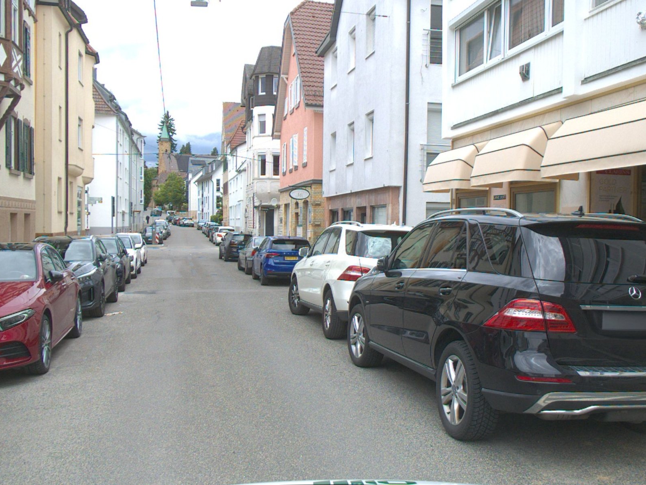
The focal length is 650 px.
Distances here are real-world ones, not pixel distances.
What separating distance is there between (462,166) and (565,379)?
29.1 ft

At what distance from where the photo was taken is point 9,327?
22.4 feet

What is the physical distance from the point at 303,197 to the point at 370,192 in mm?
10052

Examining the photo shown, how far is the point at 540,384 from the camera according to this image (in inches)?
169

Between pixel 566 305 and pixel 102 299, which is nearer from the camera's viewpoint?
pixel 566 305

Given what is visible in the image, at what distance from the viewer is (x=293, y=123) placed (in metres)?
37.1

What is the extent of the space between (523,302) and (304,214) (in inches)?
1167

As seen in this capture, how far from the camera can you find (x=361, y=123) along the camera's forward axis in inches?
884

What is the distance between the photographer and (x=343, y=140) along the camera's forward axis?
24952 millimetres

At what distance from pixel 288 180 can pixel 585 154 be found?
3045cm

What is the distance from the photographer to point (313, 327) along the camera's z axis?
11.1 m

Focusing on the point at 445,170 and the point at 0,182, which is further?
the point at 0,182

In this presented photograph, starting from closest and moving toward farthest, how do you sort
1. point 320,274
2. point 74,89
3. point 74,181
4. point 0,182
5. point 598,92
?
point 598,92
point 320,274
point 0,182
point 74,89
point 74,181

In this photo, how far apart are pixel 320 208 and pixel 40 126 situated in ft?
41.5

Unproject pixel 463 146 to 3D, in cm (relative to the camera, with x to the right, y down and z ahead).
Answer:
(289, -187, 1335)

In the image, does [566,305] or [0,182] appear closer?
[566,305]

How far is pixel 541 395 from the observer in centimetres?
430

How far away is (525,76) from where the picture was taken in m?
11.4

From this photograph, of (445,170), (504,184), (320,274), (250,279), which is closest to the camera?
(320,274)

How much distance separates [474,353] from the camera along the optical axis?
16.1 feet

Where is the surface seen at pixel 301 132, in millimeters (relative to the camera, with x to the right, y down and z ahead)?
(-1103, -5494, 34269)

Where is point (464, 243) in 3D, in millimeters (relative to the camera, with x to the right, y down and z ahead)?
(1216, 3, 5568)

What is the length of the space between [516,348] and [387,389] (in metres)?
2.51
